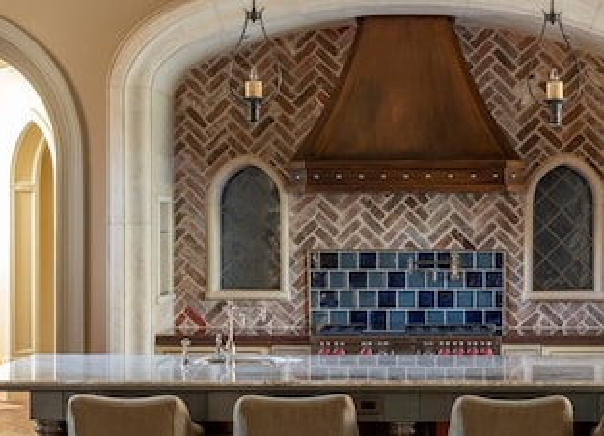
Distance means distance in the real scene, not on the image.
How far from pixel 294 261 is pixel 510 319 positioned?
1567mm

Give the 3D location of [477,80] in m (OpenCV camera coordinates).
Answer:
(1.22, -0.96, 8.61)

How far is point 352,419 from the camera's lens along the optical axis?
4855 mm

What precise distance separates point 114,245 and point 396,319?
212 cm

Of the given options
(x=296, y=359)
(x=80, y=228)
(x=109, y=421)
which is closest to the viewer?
(x=109, y=421)

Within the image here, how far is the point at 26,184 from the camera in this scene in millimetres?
12394

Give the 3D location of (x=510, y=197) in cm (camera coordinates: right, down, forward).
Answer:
(145, -14, 861)

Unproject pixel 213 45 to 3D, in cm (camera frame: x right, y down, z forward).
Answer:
(-58, -113, 822)

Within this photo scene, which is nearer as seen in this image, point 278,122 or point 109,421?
point 109,421

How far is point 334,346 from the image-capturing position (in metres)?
8.51

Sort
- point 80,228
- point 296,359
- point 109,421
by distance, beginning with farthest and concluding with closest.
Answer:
1. point 80,228
2. point 296,359
3. point 109,421

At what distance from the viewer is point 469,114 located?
8.21m

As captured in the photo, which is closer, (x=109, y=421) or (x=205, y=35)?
(x=109, y=421)

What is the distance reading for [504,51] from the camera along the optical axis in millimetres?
8587

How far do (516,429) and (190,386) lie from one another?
133 centimetres

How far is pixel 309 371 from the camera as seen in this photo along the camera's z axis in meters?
5.39

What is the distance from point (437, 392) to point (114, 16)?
3.86 m

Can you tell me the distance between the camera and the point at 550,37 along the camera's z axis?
8.38 metres

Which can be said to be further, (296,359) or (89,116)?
(89,116)

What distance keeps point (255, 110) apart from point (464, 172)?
5.95 feet

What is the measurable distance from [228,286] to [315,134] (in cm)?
128

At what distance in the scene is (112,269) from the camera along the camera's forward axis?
25.6ft

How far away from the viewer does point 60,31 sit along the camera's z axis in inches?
311
